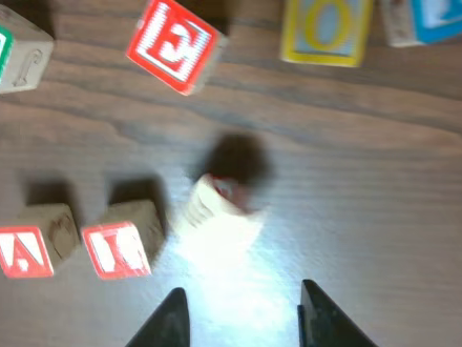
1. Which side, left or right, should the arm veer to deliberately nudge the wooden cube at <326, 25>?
right
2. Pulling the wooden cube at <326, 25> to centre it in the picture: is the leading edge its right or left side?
left
